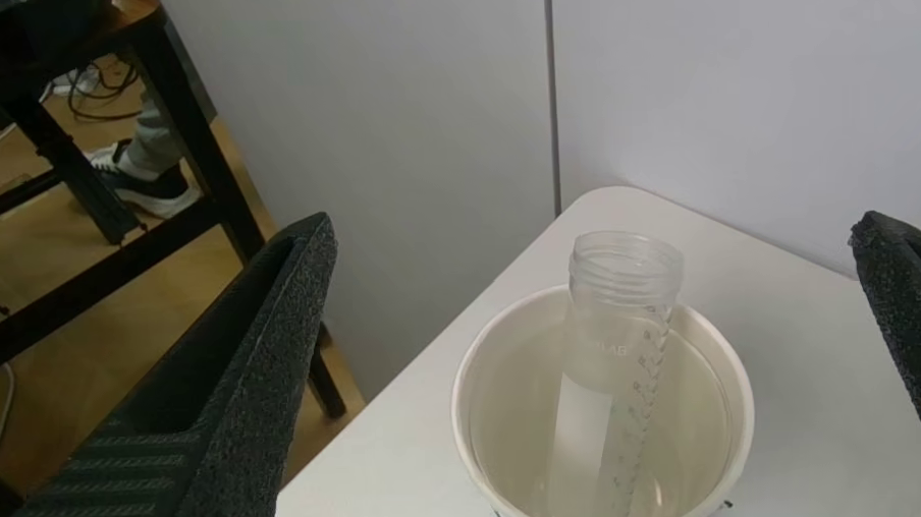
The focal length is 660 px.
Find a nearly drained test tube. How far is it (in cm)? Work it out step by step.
Position in the image: (622, 371)
Endpoints: (561, 378), (656, 388)
Size in the image = sqrt((656 - 561)^2 + (388 - 378)^2) = 96 px
Actual size ≈ 2.9 cm
Distance = focal length * actual size / size in the image = 660 * 2.9 / 96 = 19.9 cm
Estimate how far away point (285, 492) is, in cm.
27.4
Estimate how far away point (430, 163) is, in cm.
50.2
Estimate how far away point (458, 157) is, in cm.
47.5
